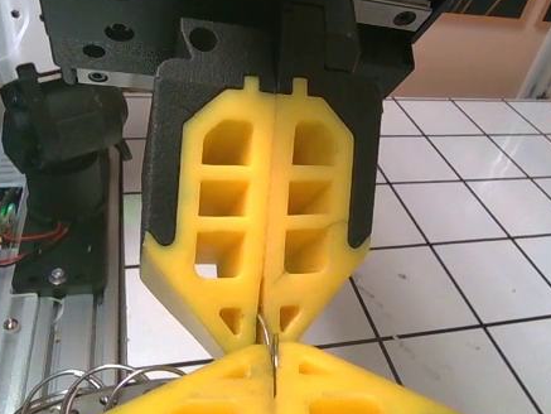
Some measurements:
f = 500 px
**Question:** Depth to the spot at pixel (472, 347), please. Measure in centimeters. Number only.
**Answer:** 41.8

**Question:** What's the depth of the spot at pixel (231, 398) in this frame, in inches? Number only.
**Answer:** 2.8

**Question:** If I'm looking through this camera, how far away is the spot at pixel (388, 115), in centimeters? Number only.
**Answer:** 71.3

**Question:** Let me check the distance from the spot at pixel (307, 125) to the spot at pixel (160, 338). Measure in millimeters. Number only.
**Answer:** 305

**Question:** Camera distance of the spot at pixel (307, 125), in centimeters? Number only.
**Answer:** 11.3

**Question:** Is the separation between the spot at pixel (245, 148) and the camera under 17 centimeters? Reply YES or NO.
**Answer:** YES

